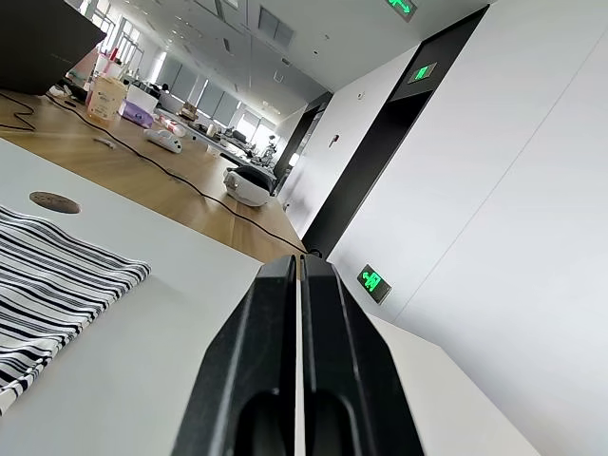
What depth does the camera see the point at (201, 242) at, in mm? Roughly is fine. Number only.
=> 449
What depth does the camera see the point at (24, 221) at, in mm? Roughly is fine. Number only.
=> 267
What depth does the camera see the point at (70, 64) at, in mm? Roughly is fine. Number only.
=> 687
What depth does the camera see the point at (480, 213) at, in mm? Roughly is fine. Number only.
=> 1273
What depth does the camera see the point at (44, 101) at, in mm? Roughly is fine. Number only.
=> 689
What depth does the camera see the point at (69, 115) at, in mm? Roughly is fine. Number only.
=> 694
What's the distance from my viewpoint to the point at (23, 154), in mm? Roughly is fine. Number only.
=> 389
